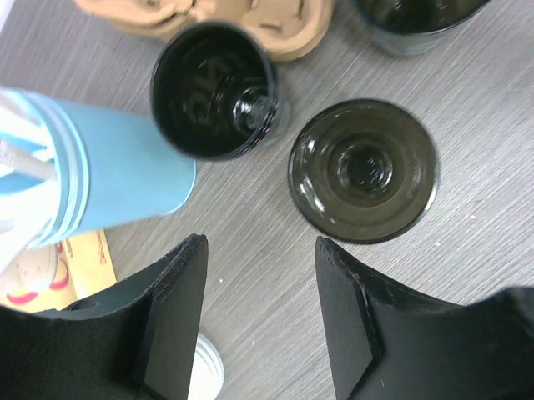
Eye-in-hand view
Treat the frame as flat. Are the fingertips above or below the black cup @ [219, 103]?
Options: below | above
below
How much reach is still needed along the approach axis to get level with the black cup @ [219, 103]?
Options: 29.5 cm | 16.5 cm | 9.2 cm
16.5 cm
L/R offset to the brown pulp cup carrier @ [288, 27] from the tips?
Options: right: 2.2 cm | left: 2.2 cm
right: 2.2 cm
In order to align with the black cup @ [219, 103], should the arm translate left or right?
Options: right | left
left
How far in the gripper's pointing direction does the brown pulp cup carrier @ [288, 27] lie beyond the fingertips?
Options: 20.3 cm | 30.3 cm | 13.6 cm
20.3 cm
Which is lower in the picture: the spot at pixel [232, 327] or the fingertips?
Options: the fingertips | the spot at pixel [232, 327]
the spot at pixel [232, 327]
